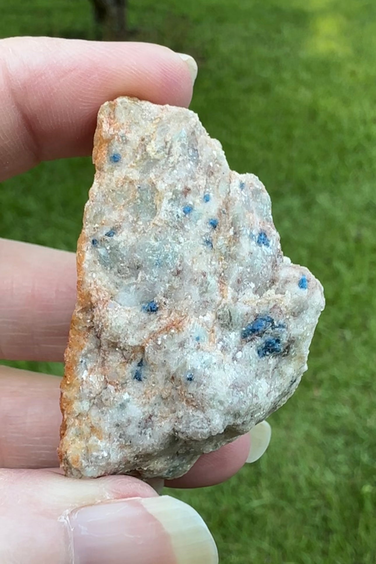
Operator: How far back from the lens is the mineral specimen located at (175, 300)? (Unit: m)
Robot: 0.158 m.
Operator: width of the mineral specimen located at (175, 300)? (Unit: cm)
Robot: 4.0 cm.
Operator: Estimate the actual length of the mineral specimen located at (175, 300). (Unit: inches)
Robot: 2.4 in.
